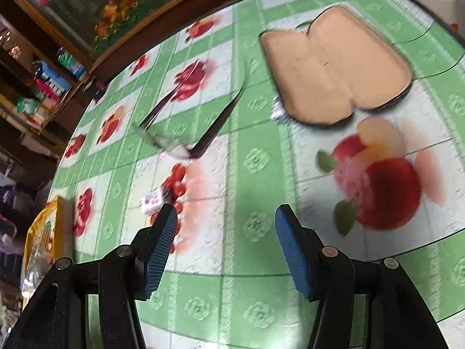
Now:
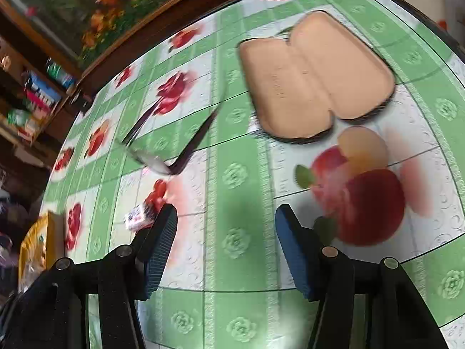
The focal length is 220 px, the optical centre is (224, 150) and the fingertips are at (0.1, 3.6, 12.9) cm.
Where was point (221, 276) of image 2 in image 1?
[241, 260]
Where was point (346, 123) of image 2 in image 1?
[365, 112]
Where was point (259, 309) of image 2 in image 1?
[279, 293]
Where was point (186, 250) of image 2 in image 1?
[205, 234]
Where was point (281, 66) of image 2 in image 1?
[302, 57]
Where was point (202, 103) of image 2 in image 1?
[222, 90]
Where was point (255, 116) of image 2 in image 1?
[278, 102]
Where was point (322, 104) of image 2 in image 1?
[342, 93]
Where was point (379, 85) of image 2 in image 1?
[396, 78]
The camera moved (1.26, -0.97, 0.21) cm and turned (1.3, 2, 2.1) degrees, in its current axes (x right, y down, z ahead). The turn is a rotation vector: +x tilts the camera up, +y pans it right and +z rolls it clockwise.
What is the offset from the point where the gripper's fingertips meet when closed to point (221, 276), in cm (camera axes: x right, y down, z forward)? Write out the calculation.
In image 1: (241, 260)
Lens distortion: too large to triangulate
Depth ~ 14.8 cm
Right of the camera ~ -0.2 cm
Down from the camera ~ 9.6 cm
Offset = (right, down, depth) - fingertips = (-0.2, 9.6, 14.8) - (0.1, 3.6, 12.9) = (-0.3, 6.0, 1.9) cm
Would the fingertips close on that exact spot? no
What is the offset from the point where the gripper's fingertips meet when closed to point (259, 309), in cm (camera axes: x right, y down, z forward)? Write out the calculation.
In image 1: (279, 293)
Lens distortion: too large to triangulate
Depth ~ 12.1 cm
Right of the camera ~ 2.4 cm
Down from the camera ~ 10.9 cm
Offset = (right, down, depth) - fingertips = (2.4, 10.9, 12.1) - (0.1, 3.6, 12.9) = (2.3, 7.3, -0.8) cm
Would the fingertips close on that exact spot? no
